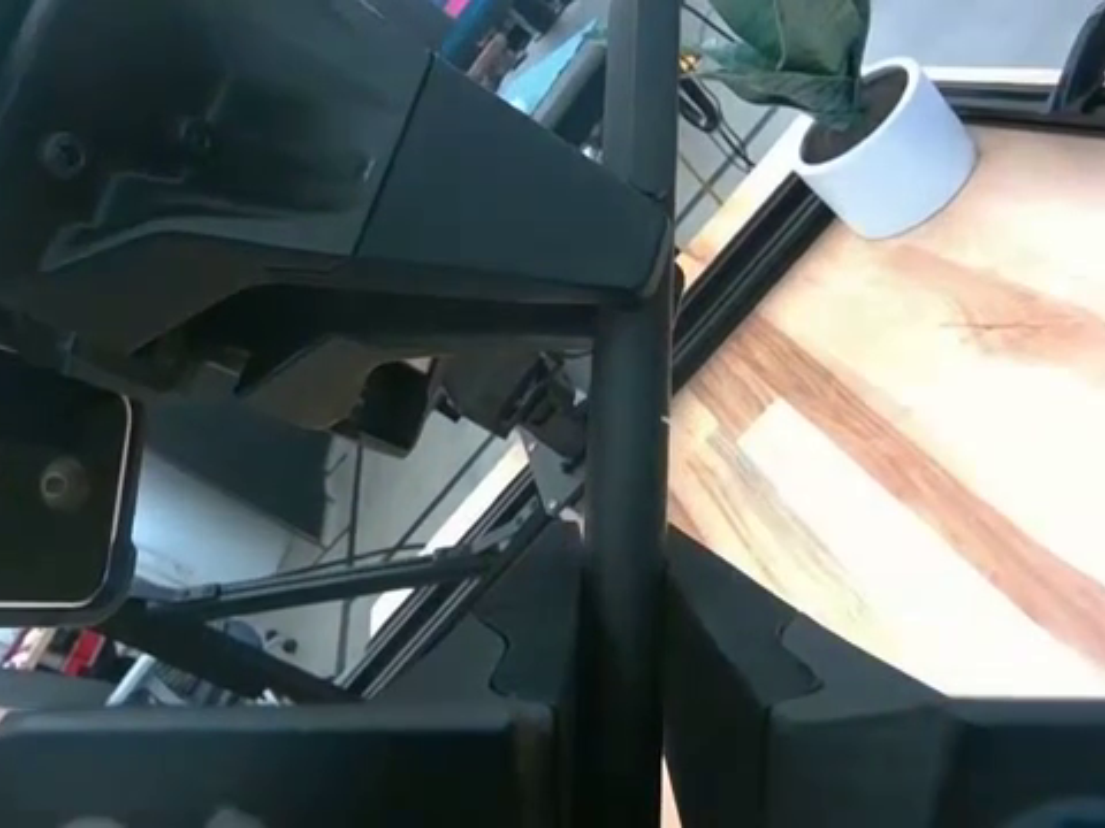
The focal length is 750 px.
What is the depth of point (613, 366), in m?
0.091
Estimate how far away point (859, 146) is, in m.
0.471
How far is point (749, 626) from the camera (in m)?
0.072
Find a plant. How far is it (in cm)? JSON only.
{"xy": [788, 60], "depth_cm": 45.6}
